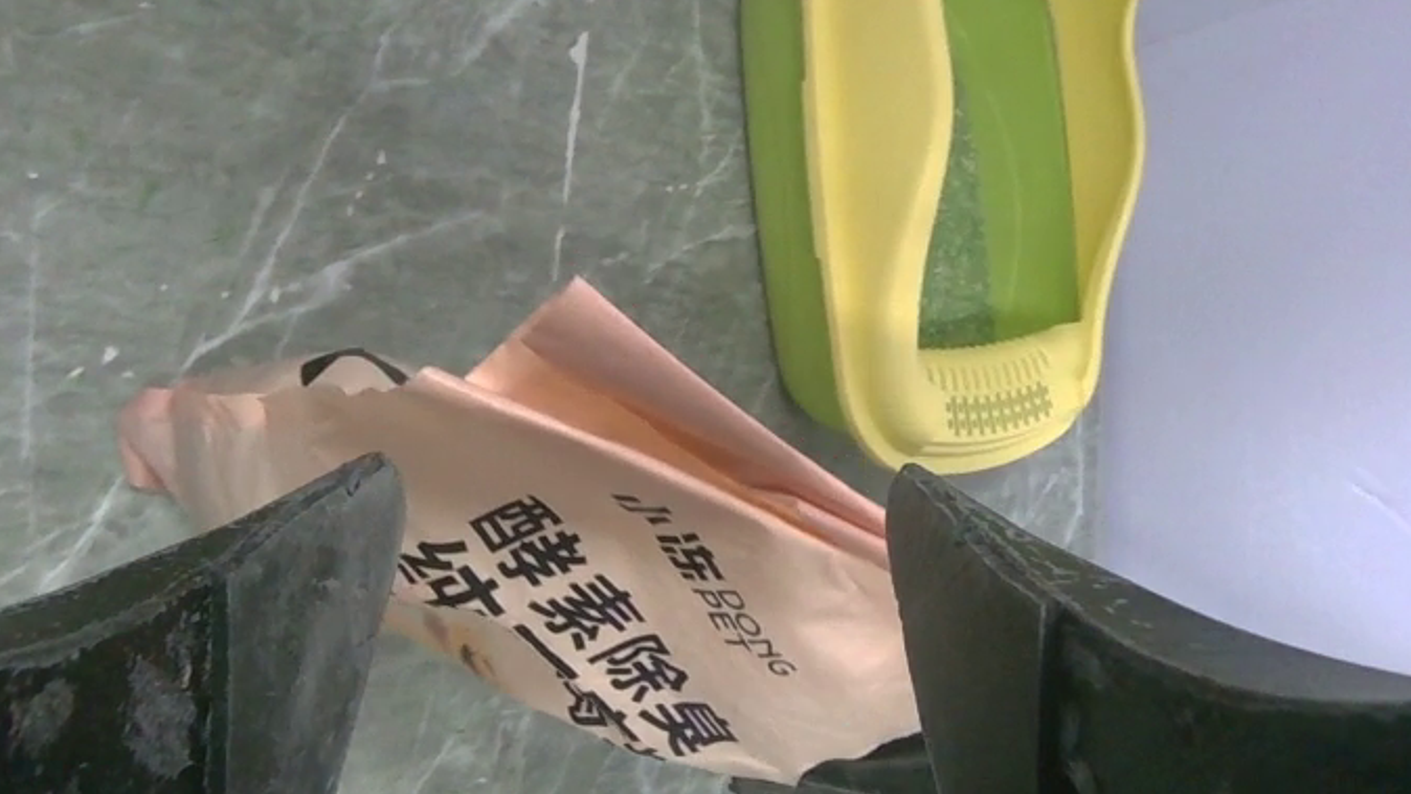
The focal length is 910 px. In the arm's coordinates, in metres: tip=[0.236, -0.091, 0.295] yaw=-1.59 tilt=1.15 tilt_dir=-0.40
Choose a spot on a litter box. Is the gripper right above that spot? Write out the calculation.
Litter box: pixel (945, 112)
Where the gripper would land: (448, 469)
Gap right in the picture ≈ 0.296 m
Gap up in the picture ≈ 0.186 m
Picture right, in the arm's axes = (cos(yaw), sin(yaw)) = (cos(-1.59), sin(-1.59)) = (-0.019, -1.000)
Picture up, in the arm's axes = (-sin(yaw), cos(yaw)) = (1.000, -0.019)
Move = gap right × picture right + gap up × picture up = 0.296 × (-0.019, -1.000) + 0.186 × (1.000, -0.019) = (0.180, -0.300) m
Target = tip + move = (0.236, -0.091) + (0.180, -0.300) = (0.416, -0.391) m
Length of the move = √(0.180² + (-0.300)²) = 0.350 m
Lined up (within 0.02 m)? 0.350 ≥ 0.02, so no
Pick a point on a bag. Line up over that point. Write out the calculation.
Bag: pixel (647, 579)
Where the gripper would land: (448, 469)
Gap right in the picture ≈ 0.045 m
Gap up in the picture ≈ -0.026 m
Picture right, in the arm's axes = (cos(yaw), sin(yaw)) = (cos(-1.59), sin(-1.59)) = (-0.019, -1.000)
Picture up, in the arm's axes = (-sin(yaw), cos(yaw)) = (1.000, -0.019)
Move = gap right × picture right + gap up × picture up = 0.045 × (-0.019, -1.000) + (-0.026) × (1.000, -0.019) = (-0.027, -0.045) m
Target = tip + move = (0.236, -0.091) + (-0.027, -0.045) = (0.209, -0.136) m
Length of the move = √((-0.027)² + (-0.045)²) = 0.052 m
Lined up before the move (within 0.02 m)? 0.052 ≥ 0.02, so no
